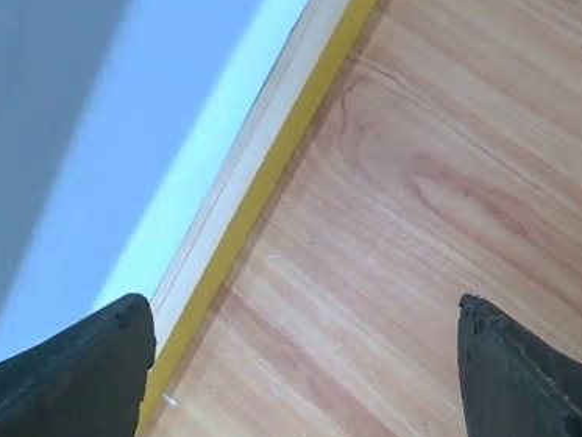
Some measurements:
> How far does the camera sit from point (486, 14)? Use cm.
approximately 23.9cm
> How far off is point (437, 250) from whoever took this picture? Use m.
approximately 0.248m
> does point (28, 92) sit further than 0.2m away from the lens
yes
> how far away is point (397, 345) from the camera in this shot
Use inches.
approximately 10.1in
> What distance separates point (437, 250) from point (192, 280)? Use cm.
approximately 10.8cm
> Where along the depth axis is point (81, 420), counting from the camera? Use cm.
approximately 10.9cm
